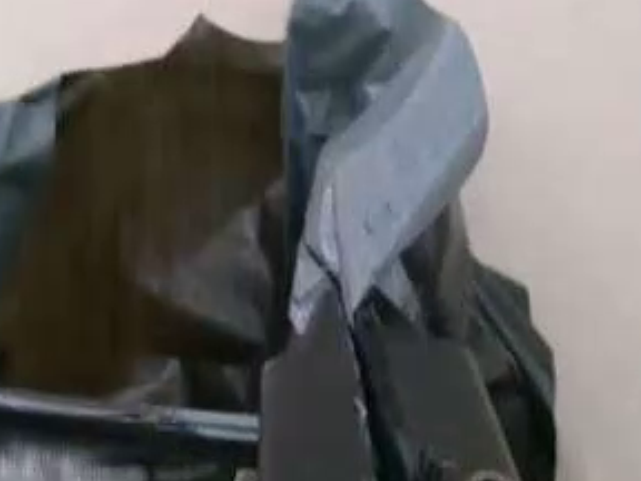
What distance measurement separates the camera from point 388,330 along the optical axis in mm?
123

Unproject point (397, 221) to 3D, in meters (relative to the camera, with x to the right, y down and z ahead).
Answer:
(0.013, -0.002, 0.132)

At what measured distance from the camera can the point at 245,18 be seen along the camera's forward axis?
0.501m

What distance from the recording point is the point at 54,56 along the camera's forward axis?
55.3 centimetres

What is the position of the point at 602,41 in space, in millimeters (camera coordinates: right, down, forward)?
(161, -85, 436)

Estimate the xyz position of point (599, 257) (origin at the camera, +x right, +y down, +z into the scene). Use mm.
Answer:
(169, 9, 452)

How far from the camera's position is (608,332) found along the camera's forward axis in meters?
0.456

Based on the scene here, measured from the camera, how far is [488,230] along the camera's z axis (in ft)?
1.543

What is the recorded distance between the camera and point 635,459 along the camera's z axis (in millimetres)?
461

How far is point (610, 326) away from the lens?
0.455 meters

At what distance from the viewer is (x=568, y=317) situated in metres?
0.462

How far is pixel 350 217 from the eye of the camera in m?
0.130
